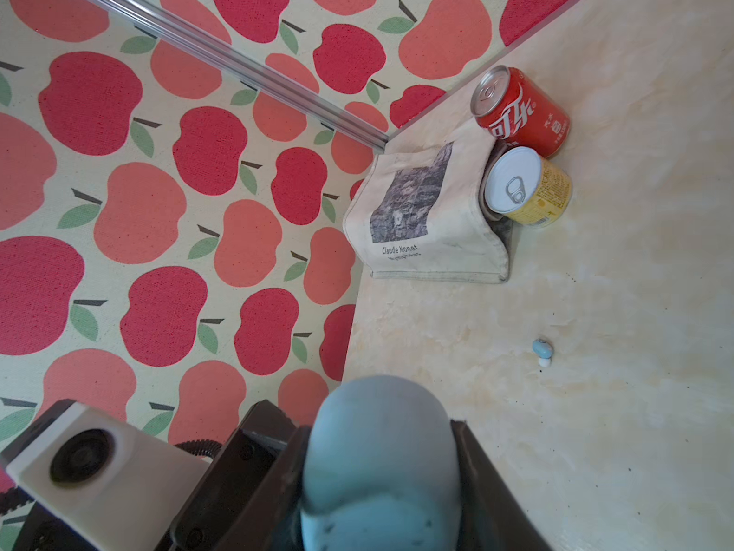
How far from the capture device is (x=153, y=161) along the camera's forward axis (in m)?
0.641

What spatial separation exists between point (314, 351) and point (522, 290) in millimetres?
550

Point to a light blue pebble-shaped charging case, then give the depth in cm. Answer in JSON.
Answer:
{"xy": [377, 430], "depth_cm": 8.1}

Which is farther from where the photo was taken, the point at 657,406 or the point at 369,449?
the point at 657,406

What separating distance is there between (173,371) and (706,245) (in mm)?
810

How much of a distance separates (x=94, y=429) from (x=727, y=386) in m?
0.387

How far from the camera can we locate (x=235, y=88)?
722 millimetres

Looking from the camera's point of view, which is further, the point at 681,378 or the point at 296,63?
the point at 296,63

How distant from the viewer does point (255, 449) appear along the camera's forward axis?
0.557 feet

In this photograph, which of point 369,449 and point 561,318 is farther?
point 561,318

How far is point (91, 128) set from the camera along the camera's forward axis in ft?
1.949

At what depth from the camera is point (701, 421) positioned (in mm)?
230

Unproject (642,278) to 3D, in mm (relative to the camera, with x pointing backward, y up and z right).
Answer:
(-279, -3, 255)

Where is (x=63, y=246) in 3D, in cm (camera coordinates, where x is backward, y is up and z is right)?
(-57.3, 4.9, -54.1)

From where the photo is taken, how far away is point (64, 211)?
1.883 feet

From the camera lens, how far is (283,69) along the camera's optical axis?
0.719 m

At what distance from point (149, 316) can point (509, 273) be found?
0.664 metres

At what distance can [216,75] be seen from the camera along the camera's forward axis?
70.2 cm
